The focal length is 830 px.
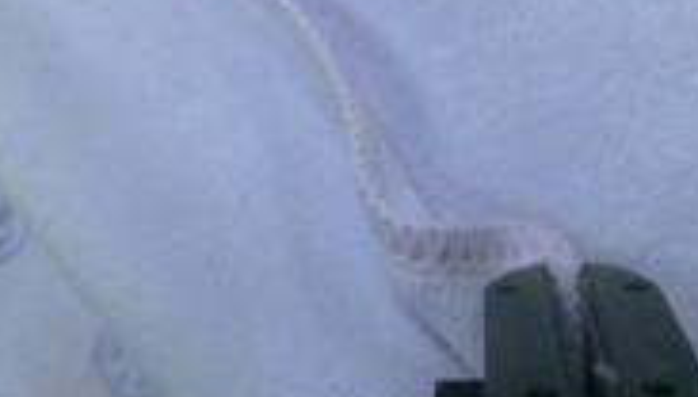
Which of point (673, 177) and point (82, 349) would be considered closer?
point (673, 177)

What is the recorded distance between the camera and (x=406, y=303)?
4.53 inches

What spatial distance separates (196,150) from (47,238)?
3.0 cm

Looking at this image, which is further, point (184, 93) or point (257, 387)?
point (184, 93)

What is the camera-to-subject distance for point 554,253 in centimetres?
10.7

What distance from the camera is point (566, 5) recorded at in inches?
5.23

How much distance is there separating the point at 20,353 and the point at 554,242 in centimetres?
9.7

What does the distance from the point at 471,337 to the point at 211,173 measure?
6.1 centimetres

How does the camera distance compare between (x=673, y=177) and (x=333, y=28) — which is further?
(x=333, y=28)

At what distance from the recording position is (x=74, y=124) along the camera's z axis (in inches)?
6.82

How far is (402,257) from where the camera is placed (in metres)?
0.115

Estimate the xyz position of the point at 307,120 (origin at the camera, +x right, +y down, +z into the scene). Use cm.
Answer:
(-0.6, -1.3, 14.4)

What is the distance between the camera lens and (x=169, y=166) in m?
0.155

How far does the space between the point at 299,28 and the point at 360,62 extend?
1.2 centimetres

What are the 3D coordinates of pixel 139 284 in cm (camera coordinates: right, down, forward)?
(-3.3, 1.4, 13.8)

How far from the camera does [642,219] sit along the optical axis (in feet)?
0.347

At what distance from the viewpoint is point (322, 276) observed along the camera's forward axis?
4.90 inches

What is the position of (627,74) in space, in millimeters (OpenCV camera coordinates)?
(41, -18, 120)

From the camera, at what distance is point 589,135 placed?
0.118 m

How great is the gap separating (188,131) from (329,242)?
0.044 metres
